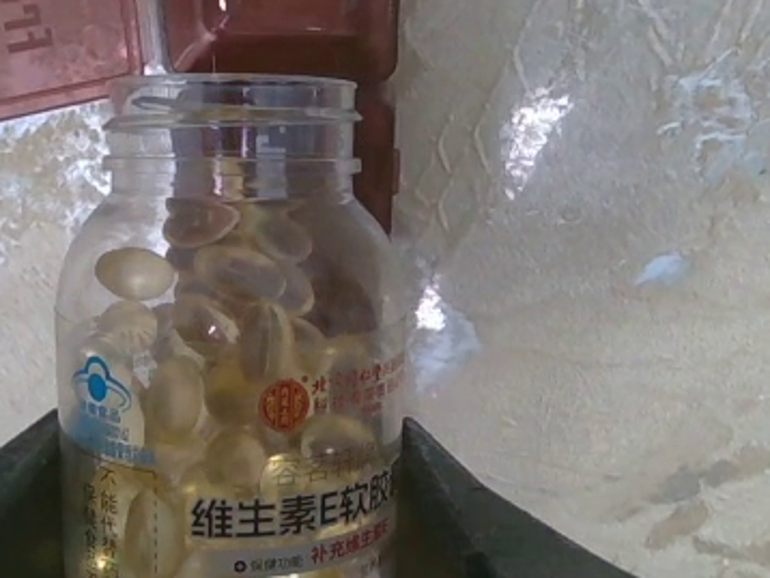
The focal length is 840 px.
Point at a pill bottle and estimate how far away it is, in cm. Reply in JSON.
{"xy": [233, 374], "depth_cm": 10.5}
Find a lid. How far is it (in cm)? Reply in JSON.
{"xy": [7, 20], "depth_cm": 12.2}
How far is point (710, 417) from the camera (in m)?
0.18
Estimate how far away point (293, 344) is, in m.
0.11
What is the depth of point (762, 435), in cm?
18.5
